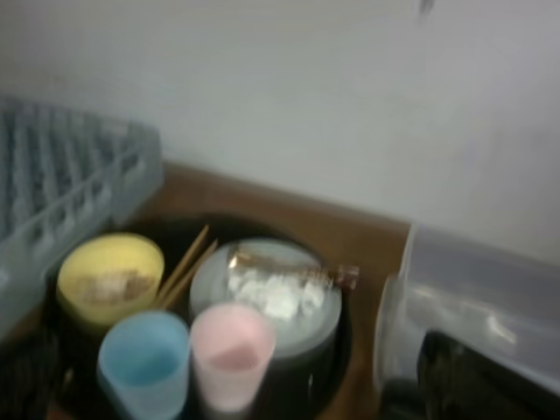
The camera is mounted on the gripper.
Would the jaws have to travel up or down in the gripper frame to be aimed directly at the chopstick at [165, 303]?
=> Down.
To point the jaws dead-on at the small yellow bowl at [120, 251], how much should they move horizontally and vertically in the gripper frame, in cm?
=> 15.4cm to the left, 18.7cm down.
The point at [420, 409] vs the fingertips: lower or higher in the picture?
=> Lower.
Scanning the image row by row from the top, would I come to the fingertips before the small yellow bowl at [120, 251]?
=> No.
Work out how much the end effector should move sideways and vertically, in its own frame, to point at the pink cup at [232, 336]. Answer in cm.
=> 0.4cm to the left, 19.7cm down.
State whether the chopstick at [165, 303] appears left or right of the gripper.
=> Left.
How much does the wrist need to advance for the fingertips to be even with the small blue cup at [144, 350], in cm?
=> 19.8cm.
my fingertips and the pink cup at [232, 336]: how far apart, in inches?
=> 11.5in.
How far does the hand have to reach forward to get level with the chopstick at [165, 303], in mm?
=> 307mm.
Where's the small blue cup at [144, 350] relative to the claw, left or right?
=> Left.
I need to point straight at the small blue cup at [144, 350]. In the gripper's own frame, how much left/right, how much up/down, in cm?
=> 8.8cm to the left, 19.9cm down.
